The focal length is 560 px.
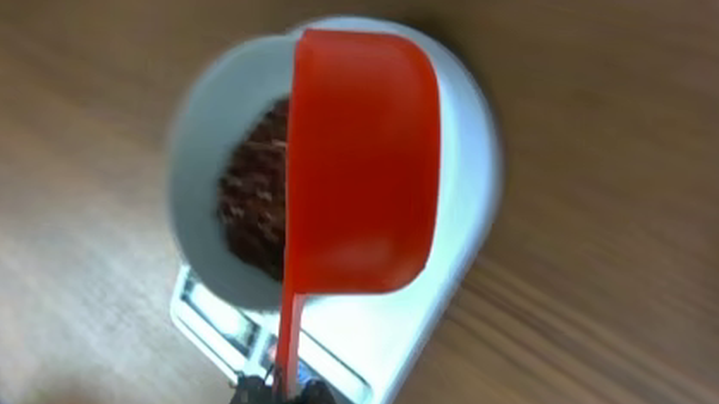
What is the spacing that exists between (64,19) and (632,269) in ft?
1.546

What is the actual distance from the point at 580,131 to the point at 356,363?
15.2cm

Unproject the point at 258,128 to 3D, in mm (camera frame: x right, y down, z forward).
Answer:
(-53, -38, 287)

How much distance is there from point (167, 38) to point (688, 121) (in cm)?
32.6

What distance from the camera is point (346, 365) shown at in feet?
0.942

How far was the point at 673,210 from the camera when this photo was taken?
242mm

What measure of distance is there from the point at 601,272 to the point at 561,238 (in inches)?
0.84

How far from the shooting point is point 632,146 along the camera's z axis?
250mm

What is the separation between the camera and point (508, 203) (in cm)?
27.3

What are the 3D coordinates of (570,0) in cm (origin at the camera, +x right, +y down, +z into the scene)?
(9.5, -9.1, 26.5)

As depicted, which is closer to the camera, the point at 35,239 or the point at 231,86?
the point at 231,86

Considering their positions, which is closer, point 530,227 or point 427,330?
point 530,227

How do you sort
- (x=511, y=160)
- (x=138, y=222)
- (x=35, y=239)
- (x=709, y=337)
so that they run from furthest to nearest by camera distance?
(x=35, y=239), (x=138, y=222), (x=511, y=160), (x=709, y=337)

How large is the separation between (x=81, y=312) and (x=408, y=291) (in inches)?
11.84

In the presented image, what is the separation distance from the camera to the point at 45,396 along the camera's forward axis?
17.90 inches

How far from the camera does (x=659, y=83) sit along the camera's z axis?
246mm

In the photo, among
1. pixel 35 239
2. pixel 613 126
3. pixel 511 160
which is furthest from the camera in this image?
pixel 35 239

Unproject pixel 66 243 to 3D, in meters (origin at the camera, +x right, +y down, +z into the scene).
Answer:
(-0.249, 0.035, 0.448)

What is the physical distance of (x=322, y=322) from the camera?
0.964 ft

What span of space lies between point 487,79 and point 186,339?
0.255 meters

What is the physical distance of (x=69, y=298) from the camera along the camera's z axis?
0.442 m

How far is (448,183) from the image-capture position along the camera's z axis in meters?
0.247
